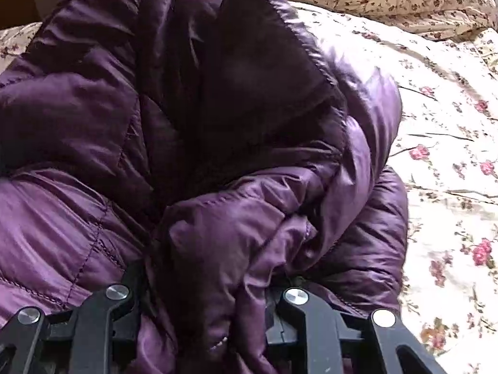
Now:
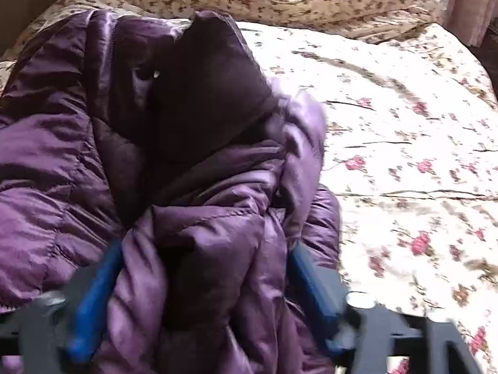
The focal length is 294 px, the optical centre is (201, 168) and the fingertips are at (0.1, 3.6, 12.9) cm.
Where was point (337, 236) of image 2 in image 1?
[404, 226]
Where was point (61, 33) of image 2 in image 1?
out of view
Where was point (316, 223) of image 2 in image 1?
[381, 208]
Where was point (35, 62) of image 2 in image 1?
[77, 7]
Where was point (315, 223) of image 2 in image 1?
[380, 208]
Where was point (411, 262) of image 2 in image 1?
[472, 273]
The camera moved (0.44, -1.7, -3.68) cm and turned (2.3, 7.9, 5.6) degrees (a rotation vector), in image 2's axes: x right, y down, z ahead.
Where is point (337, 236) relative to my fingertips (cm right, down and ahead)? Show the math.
In image 1: (404, 226)
Lens distortion: too large to triangulate
Depth by eye ≈ 18.5 cm
Right of the camera ≈ 9.4 cm
Down from the camera ≈ 4.7 cm
Offset = (right, down, depth) - fingertips = (9.4, 4.7, 18.5) - (0.1, 3.6, 12.9) = (9.3, 1.1, 5.6) cm
Is that point where the fingertips would close? no
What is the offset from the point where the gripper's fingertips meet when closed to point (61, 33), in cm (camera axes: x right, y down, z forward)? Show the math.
In image 1: out of view, so can't triangulate
Depth by eye ≈ 16.2 cm
Right of the camera ≈ -9.2 cm
Down from the camera ≈ -8.9 cm
Offset = (right, down, depth) - fingertips = (-9.2, -8.9, 16.2) - (0.1, 3.6, 12.9) = (-9.3, -12.5, 3.3) cm
Is that point where the fingertips would close? no
